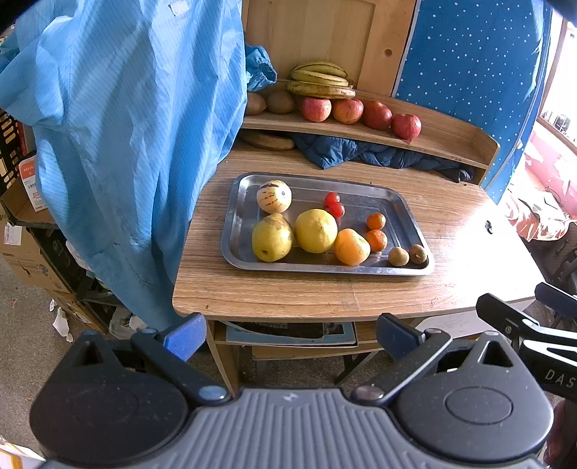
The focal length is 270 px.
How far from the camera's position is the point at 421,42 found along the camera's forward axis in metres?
0.412

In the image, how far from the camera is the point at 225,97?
1.338ft

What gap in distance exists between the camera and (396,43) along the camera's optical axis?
0.427 metres

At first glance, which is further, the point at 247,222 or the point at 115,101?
the point at 247,222

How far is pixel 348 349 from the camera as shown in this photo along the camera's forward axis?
1.450 feet

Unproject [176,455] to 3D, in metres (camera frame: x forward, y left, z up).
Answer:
(0.038, 0.023, -0.041)

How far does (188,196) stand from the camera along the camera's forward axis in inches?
14.65

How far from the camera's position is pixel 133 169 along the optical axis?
0.287 metres

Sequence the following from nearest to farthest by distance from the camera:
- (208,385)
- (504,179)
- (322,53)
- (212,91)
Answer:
(208,385) < (212,91) < (322,53) < (504,179)

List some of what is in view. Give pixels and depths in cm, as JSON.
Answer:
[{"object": "blue coat", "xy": [119, 144], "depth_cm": 26.6}, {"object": "striped pale melon", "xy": [273, 196], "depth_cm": 36.6}, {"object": "orange", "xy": [351, 246], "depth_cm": 32.8}, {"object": "steel tray", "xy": [238, 224], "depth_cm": 37.2}, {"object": "yellow pear", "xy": [272, 237], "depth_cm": 30.3}, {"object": "large yellow citrus", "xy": [316, 230], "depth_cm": 32.0}]

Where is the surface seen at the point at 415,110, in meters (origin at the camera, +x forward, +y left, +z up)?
(0.545, -0.306, 0.343)

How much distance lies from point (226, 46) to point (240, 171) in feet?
0.804

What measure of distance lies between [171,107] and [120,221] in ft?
0.580

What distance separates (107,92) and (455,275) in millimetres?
549

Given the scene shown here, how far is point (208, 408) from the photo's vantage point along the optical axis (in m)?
0.054

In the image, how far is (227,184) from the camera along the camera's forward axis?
1.426 feet

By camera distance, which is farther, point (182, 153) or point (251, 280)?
point (182, 153)

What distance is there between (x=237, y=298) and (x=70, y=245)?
1.722ft
